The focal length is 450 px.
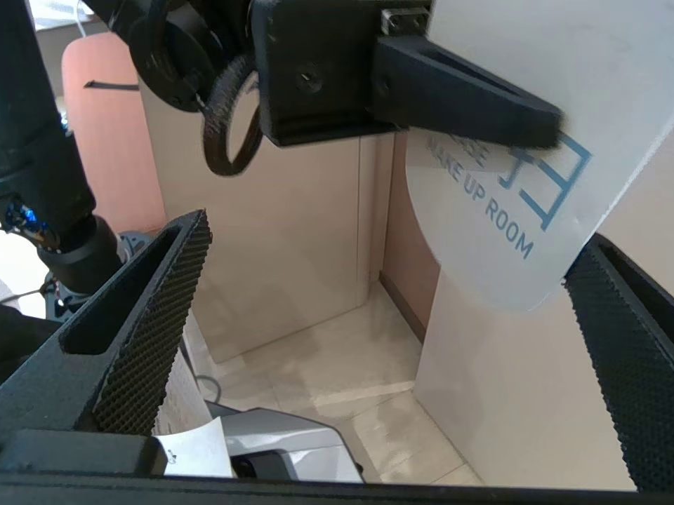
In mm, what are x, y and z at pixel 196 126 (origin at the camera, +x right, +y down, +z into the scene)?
(-216, -194, 694)

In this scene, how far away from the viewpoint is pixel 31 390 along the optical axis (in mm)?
67

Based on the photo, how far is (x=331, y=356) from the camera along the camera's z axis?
1077mm

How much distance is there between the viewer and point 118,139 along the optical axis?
37.97 inches

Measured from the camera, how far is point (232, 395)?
1.037 metres

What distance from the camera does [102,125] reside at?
1.014 meters

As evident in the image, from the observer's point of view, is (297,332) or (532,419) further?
(297,332)

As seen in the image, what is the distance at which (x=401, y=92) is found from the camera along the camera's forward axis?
5.59 inches

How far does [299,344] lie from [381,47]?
1.014 meters

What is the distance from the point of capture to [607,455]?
1.760ft

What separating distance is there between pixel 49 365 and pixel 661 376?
0.337ft

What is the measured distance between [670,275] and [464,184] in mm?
330

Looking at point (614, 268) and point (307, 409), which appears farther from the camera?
point (307, 409)

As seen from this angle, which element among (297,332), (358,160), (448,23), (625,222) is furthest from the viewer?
(297,332)

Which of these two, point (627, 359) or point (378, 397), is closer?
point (627, 359)

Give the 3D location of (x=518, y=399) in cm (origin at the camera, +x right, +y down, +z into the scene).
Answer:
(26.8, 21.8, 66.0)

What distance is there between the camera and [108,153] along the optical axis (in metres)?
0.942

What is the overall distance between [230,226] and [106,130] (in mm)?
415

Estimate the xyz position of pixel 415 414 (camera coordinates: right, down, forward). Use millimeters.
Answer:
(170, 352, 969)

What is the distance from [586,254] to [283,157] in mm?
746

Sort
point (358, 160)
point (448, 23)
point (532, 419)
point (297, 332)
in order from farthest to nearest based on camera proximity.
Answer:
point (297, 332) → point (358, 160) → point (532, 419) → point (448, 23)

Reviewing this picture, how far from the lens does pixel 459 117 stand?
0.125 meters

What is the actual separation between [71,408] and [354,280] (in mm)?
1064
